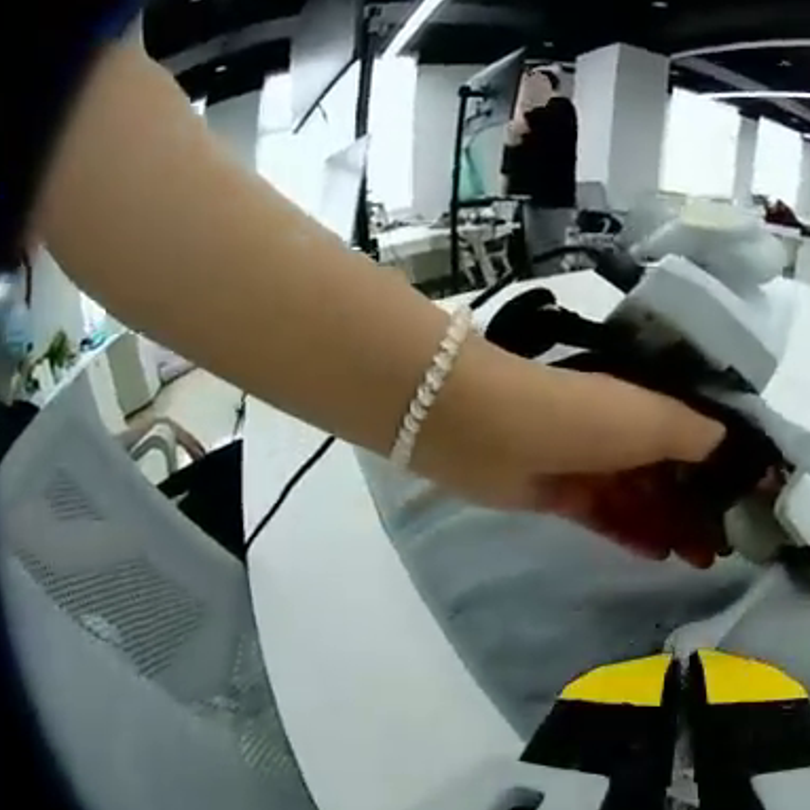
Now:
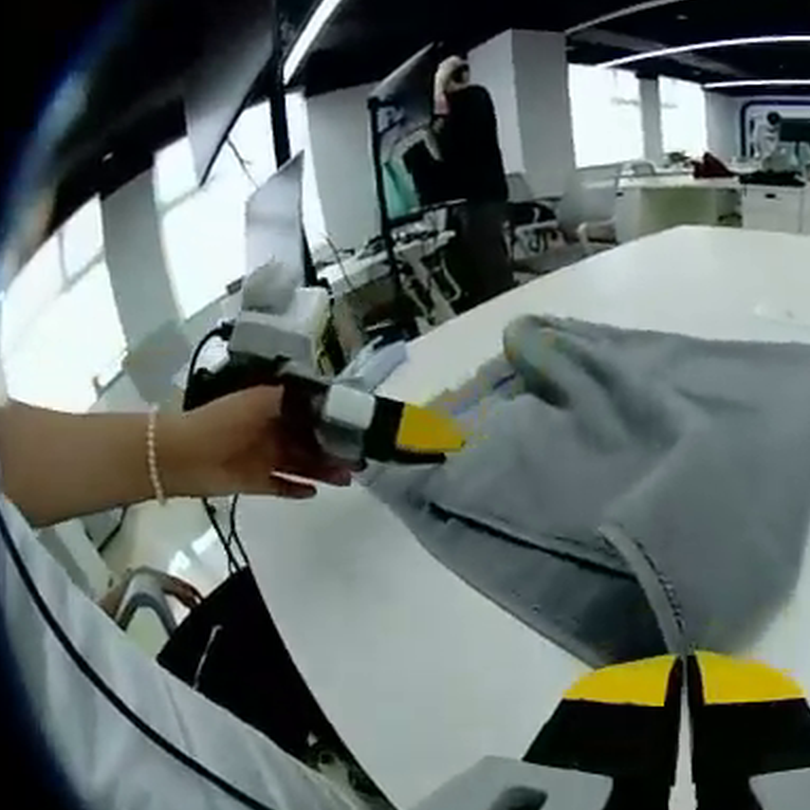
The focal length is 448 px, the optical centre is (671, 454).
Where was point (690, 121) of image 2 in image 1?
[783, 168]
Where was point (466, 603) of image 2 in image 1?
[345, 457]
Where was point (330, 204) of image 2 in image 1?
[421, 170]
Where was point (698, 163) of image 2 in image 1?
[771, 209]
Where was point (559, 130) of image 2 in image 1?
[648, 149]
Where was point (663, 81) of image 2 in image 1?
[763, 123]
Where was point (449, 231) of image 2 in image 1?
[515, 222]
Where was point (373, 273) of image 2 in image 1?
[436, 244]
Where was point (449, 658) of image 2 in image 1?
[318, 480]
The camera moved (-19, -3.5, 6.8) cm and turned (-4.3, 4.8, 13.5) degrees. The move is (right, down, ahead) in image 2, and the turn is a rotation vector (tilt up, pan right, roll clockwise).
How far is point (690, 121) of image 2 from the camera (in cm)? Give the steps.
Match in image 1: (783, 168)
Lens distortion: too large to triangulate
Depth by eye ≈ 511.9 cm
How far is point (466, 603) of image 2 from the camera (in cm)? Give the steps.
Match in image 1: (345, 457)
Lens distortion: too large to triangulate
Depth by eye ≈ 22.6 cm
